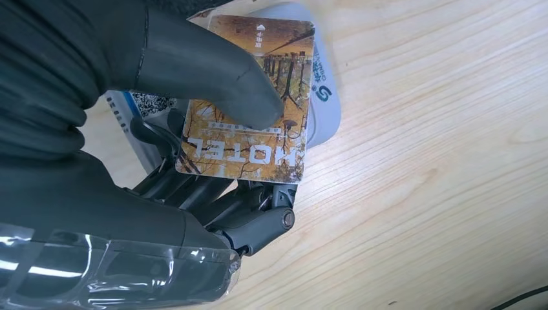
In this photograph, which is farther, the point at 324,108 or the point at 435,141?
the point at 435,141

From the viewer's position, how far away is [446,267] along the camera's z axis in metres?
0.268

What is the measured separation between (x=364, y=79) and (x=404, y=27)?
0.151 feet

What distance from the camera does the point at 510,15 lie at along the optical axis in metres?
0.213

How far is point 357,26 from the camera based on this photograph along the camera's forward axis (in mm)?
196

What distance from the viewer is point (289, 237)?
232mm

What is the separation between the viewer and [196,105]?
0.125 m

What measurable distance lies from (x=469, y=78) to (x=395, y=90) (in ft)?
0.214

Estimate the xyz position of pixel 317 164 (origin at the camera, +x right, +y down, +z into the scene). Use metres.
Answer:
(0.035, 0.004, 0.219)

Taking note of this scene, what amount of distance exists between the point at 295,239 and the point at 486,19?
0.227 meters

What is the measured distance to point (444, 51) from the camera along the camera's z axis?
21.2 cm

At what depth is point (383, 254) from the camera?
252mm

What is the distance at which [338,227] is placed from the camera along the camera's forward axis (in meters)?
0.237

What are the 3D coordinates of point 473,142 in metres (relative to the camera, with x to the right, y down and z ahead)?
(0.173, -0.014, 0.237)

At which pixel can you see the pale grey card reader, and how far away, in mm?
(326, 97), 175 mm

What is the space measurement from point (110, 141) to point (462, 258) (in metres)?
0.327
